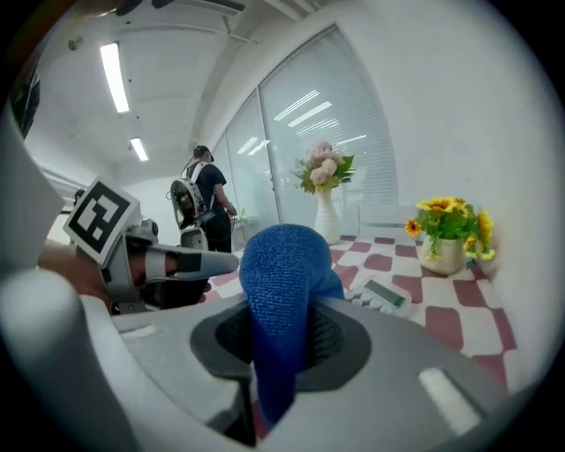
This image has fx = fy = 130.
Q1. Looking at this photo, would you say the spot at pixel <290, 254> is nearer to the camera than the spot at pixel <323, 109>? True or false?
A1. true

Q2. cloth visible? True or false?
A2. true

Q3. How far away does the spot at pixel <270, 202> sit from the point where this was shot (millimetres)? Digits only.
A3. 1505

